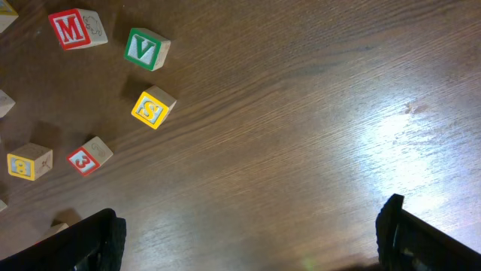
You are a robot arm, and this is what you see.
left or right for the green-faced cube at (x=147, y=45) left
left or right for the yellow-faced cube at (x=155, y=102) left
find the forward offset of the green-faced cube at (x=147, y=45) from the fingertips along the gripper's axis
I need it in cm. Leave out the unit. 16.7
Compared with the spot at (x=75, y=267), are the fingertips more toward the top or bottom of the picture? Top
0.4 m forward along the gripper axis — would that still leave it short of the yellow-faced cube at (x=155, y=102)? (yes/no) No
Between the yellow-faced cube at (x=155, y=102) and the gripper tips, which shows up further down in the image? The gripper tips
